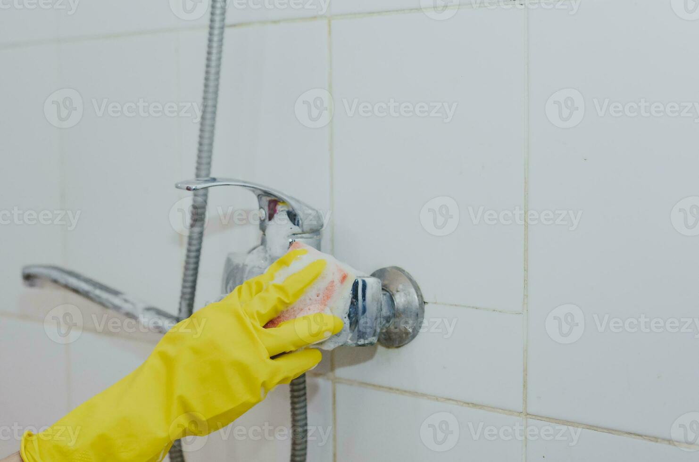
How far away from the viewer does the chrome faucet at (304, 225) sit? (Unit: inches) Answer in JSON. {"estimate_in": 28.7}
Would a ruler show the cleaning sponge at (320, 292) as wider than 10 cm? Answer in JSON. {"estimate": false}
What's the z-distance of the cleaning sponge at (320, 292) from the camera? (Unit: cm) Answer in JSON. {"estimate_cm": 68.3}
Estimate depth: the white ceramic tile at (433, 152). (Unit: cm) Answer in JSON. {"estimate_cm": 71.8}
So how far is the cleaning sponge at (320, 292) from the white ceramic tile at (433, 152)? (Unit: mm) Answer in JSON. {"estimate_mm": 139}
